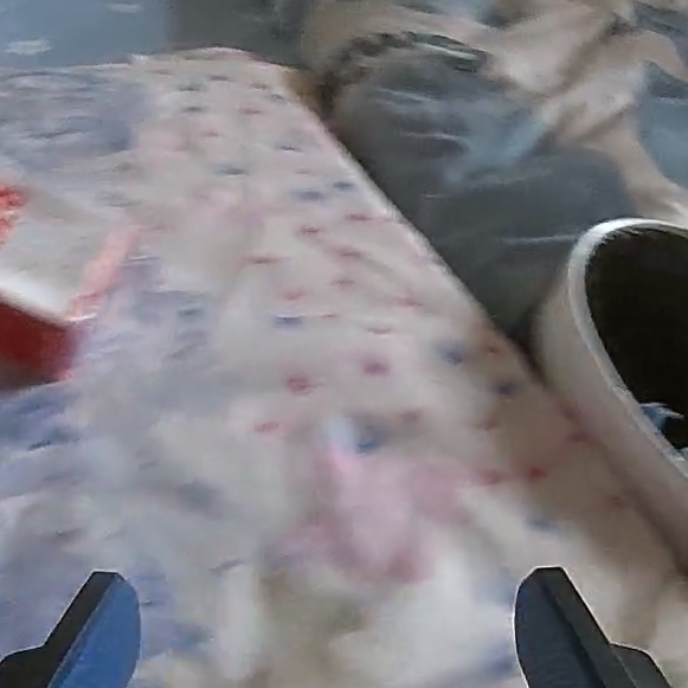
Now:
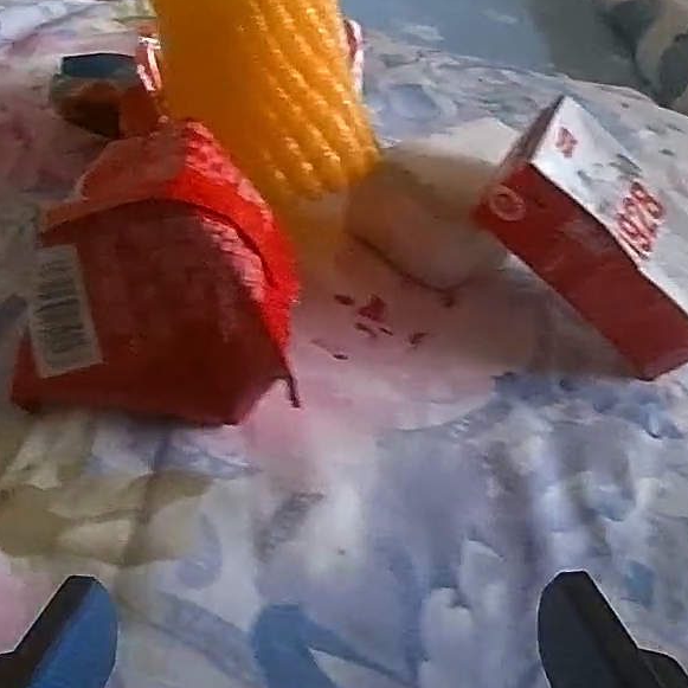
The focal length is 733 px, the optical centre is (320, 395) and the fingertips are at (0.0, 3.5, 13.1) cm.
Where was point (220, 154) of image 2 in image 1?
out of view
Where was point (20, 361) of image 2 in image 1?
out of view
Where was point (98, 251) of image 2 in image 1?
out of view
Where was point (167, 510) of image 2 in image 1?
out of view
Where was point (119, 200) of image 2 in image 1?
out of view
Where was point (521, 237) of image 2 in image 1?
out of view
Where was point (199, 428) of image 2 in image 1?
out of view
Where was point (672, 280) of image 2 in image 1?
[20, 273]
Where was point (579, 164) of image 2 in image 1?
out of view
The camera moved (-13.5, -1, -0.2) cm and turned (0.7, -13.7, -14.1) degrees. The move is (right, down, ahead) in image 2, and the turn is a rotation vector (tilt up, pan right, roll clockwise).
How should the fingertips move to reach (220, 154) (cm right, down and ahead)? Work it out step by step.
Same point in image 1: out of view, so can't triangulate
Estimated depth ≈ 17.8 cm
Right of the camera ≈ -2.5 cm
Down from the camera ≈ -6.1 cm
From the fingertips = (right, down, depth) - fingertips = (-2.5, -6.1, 17.8) - (0.0, 3.5, 13.1) = (-2.5, -9.6, 4.7) cm
Is that point where the fingertips would close? no
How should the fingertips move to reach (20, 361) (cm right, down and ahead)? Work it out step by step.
Same point in image 1: out of view, so can't triangulate
Estimated depth ≈ 16.7 cm
Right of the camera ≈ -7.3 cm
Down from the camera ≈ -0.8 cm
From the fingertips = (right, down, depth) - fingertips = (-7.3, -0.8, 16.7) - (0.0, 3.5, 13.1) = (-7.3, -4.3, 3.6) cm
Is that point where the fingertips would close? no
